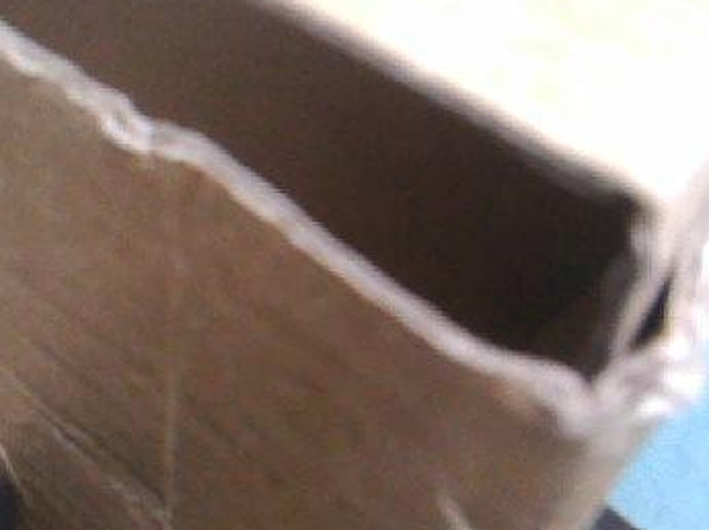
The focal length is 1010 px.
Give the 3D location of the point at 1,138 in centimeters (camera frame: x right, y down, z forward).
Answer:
(-3.2, -1.1, 8.9)

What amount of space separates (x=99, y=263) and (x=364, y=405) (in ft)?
0.094

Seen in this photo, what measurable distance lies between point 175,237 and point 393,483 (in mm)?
26

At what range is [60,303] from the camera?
0.314 feet

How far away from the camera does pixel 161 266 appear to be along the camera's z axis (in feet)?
0.272

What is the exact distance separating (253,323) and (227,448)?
0.016 m

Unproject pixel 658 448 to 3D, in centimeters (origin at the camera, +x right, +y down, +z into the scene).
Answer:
(8.0, 4.9, 27.7)

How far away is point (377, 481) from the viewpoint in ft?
0.259

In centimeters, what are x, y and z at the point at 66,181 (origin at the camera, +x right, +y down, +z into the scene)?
(-2.5, -0.7, 8.6)

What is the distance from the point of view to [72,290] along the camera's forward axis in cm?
9.3

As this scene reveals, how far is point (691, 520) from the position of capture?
0.265 m

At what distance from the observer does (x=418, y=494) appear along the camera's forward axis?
7.7 centimetres

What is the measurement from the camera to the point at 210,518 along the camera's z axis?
0.096 meters

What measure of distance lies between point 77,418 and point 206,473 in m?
0.019

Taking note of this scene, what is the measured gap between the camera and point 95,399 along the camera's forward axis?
0.327 ft

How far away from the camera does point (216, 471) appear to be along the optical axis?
0.092m
